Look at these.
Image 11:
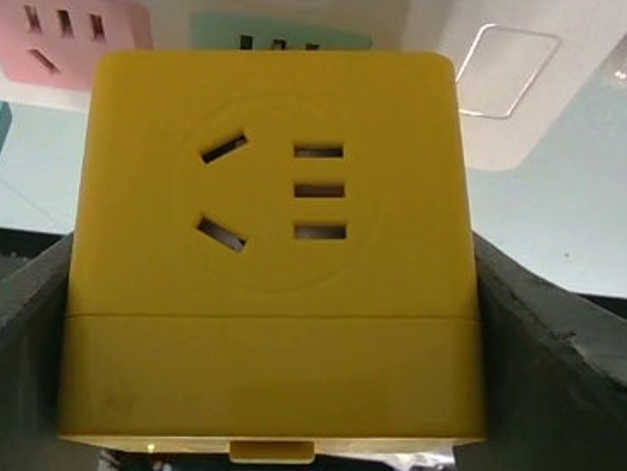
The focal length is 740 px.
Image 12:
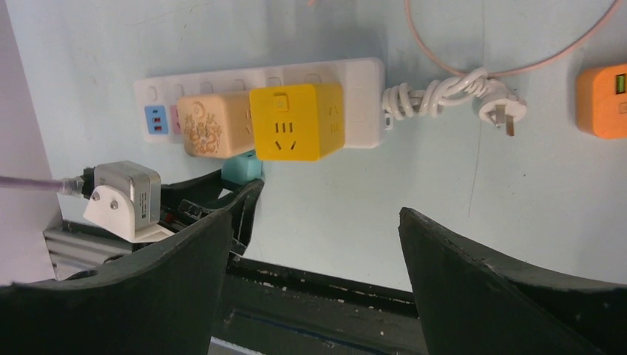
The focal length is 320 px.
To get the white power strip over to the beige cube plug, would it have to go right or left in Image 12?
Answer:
left
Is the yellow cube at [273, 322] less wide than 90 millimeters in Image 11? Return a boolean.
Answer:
true
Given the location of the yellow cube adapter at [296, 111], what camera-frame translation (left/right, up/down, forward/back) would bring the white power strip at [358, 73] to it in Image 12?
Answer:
51 millimeters to the left, 40 millimeters down, 32 millimeters back
